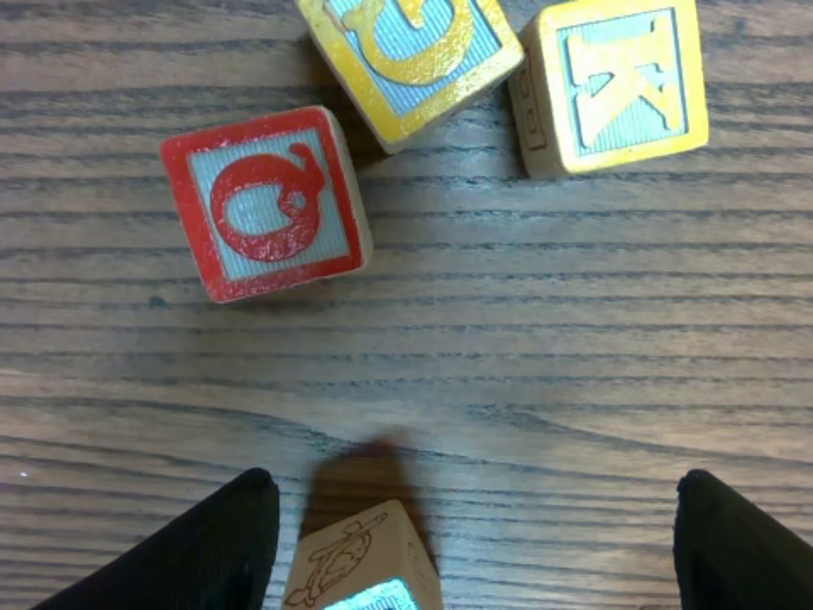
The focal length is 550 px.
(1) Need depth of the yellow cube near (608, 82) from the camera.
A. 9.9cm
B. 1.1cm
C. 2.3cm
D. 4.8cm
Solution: A.
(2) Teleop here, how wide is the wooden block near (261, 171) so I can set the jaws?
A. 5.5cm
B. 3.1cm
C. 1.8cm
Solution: B.
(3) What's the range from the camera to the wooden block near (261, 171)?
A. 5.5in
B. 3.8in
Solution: B.
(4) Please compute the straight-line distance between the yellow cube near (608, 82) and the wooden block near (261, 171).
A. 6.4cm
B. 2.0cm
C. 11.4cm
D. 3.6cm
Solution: A.
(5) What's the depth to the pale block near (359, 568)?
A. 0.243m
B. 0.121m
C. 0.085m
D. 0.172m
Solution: B.
